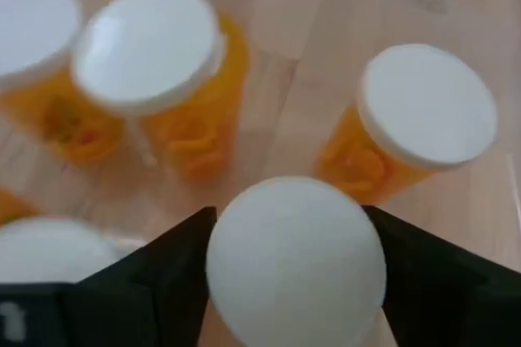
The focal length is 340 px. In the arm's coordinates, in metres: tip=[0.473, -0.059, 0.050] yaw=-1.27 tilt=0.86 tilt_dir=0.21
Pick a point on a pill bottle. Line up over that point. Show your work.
Pill bottle: pixel (297, 274)
Spot straight below the gripper: (292, 222)
Offset right in the picture ≈ -0.003 m
Offset up in the picture ≈ -0.021 m
Picture right, in the arm's axes = (cos(yaw), sin(yaw)) = (cos(-1.27), sin(-1.27)) = (0.296, -0.955)
Picture up, in the arm's axes = (-sin(yaw), cos(yaw)) = (0.955, 0.296)
Move = offset right × picture right + offset up × picture up = -0.003 × (0.296, -0.955) + (-0.021) × (0.955, 0.296) = (-0.021, -0.003) m
Goal = tip + move = (0.473, -0.059) + (-0.021, -0.003) = (0.452, -0.062) m
Distance to move = √((-0.021)² + (-0.003)²) = 0.021 m
Lined up to begin with (within 0.02 m)? 0.021 ≥ 0.02, so no
